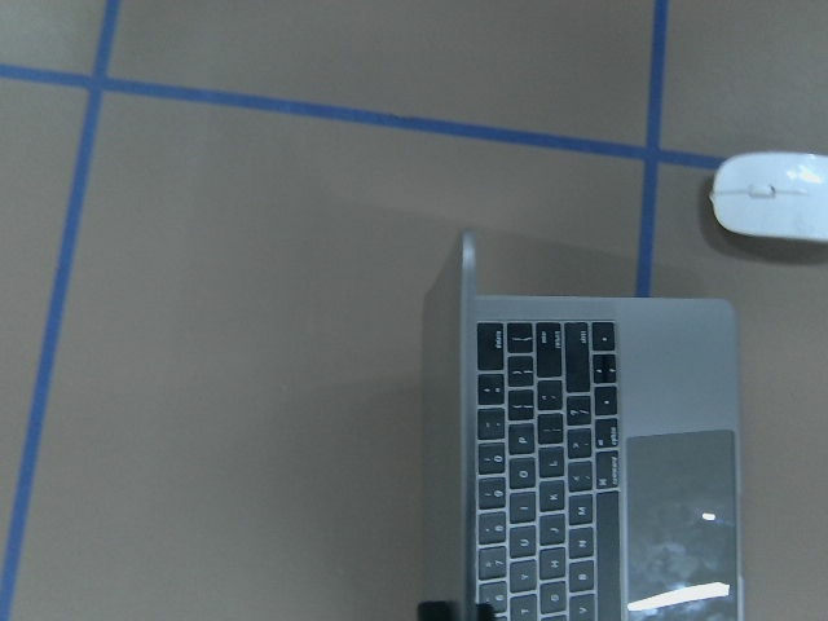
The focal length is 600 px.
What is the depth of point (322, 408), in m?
0.404
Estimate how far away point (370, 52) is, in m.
0.432
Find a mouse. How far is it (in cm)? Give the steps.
Pixel: (769, 194)
Endpoints: (768, 237), (772, 152)
Apparent size = sqrt((772 - 768)^2 + (237 - 152)^2) = 85 px
Physical size ≈ 5.8 cm
Depth = focal length * physical size / apparent size = 600 * 5.8 / 85 = 40.9 cm
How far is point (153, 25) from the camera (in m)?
0.428
